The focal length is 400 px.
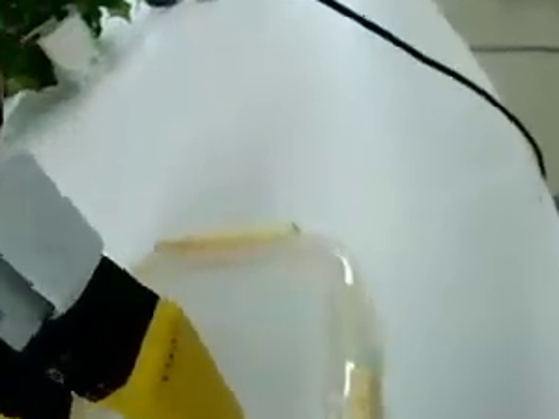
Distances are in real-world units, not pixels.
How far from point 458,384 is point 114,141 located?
383 millimetres

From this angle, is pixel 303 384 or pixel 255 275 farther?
pixel 255 275

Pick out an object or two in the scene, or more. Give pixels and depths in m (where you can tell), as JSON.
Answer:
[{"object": "white table", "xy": [281, 100], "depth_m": 0.345}, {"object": "clear plastic container", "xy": [262, 380]}, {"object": "black cable", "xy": [378, 28]}]

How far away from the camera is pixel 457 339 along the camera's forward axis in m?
0.175

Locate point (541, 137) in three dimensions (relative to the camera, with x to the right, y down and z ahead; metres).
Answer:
(0.986, -0.322, 1.256)

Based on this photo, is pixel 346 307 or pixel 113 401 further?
pixel 346 307

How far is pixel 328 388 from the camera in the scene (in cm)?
17.8

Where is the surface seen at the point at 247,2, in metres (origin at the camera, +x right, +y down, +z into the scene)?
(-0.043, -0.322, 0.553)

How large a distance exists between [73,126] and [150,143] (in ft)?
0.598

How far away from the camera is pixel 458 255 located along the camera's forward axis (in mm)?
204

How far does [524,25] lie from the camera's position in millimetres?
1755

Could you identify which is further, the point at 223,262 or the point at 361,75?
the point at 361,75

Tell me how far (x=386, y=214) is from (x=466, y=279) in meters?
0.064

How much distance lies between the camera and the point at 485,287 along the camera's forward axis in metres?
0.188

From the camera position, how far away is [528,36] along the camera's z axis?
167.8 centimetres

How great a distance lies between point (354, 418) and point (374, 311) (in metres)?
0.057

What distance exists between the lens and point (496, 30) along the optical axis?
1761 millimetres

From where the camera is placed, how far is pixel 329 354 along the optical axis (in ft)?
0.620
